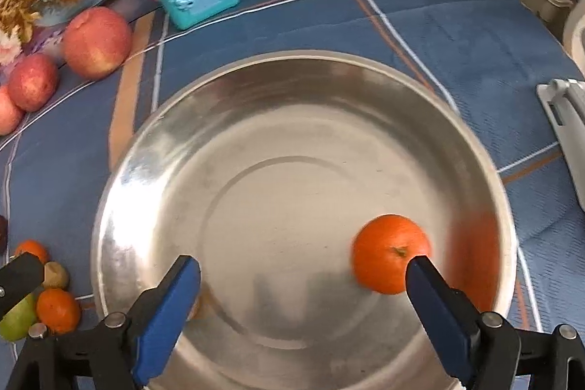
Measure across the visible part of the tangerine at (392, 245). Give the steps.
Physical size ~ 3.7 cm
Opposite edges: (364, 286), (410, 220)
Size in the image = sqrt((410 - 364)**2 + (286 - 220)**2) = 80 px
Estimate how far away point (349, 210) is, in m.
0.164
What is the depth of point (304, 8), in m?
0.231
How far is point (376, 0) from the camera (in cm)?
22.6
